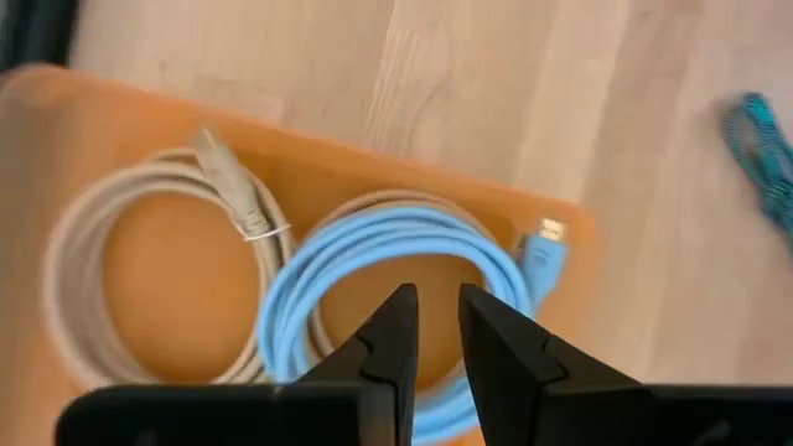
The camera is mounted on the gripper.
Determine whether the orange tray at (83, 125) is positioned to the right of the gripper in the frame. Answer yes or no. no
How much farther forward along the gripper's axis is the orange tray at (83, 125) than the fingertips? 11.4 centimetres
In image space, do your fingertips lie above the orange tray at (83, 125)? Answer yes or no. no
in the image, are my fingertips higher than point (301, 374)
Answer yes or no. yes
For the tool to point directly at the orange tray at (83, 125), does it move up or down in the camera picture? up
